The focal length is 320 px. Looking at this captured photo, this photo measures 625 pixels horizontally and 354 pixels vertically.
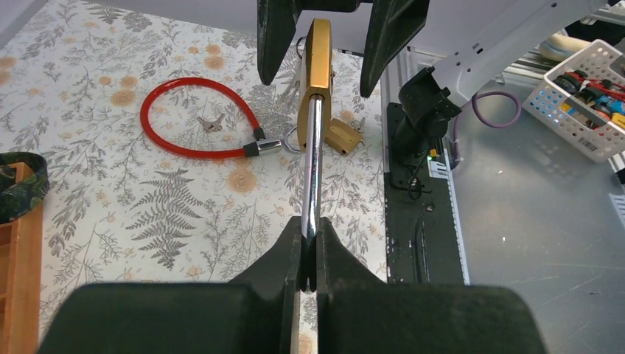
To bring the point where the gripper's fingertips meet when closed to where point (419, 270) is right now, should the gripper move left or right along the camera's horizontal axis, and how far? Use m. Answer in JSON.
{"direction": "right", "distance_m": 0.159}

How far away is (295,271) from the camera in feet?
0.274

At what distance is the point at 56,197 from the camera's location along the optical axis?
439mm

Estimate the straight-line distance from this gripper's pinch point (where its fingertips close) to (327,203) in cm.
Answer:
35.8

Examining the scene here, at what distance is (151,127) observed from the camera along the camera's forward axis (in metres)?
0.517

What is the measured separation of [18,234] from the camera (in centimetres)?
36.1

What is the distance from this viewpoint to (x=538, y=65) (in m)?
0.816

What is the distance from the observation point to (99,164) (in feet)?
1.562

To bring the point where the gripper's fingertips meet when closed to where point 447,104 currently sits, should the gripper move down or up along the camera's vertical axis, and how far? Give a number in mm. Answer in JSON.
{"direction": "up", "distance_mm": 129}

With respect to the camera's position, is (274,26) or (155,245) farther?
(155,245)

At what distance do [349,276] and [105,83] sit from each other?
0.642 m

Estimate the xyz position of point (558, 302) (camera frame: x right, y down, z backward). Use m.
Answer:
(0.376, 0.187, -0.482)

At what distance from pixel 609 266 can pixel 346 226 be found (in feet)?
1.514

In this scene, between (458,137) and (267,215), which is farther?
(458,137)

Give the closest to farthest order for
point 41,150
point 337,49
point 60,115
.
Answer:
point 41,150 → point 60,115 → point 337,49

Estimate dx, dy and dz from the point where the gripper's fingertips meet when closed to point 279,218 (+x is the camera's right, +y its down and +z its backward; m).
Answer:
(-0.050, 0.039, -0.331)

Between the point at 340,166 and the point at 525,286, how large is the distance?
0.346 metres

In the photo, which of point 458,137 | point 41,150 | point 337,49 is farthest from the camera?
point 337,49

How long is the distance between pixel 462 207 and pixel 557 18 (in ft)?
0.971

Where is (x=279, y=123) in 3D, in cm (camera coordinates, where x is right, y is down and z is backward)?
(-6.2, -10.3, -57.6)

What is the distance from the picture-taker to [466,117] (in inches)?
26.30

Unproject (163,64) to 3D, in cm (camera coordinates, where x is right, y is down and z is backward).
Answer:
(-29.0, -22.3, -60.5)

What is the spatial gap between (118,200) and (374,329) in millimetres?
510

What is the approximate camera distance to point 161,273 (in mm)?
411

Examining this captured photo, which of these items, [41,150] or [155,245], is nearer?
[155,245]

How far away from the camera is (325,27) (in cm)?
15.4

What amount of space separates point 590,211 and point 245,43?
0.759 meters
